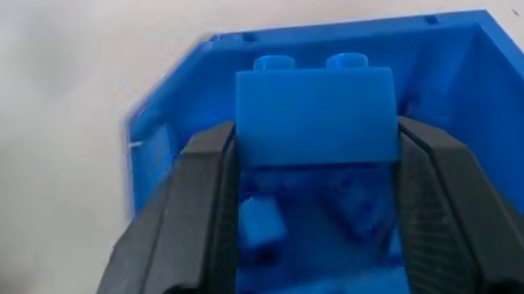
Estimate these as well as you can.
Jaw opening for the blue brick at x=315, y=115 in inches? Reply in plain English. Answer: The blue brick at x=315, y=115 has a width of 0.8 inches.
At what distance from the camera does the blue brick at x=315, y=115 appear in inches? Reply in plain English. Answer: In this image, the depth of the blue brick at x=315, y=115 is roughly 3.7 inches.
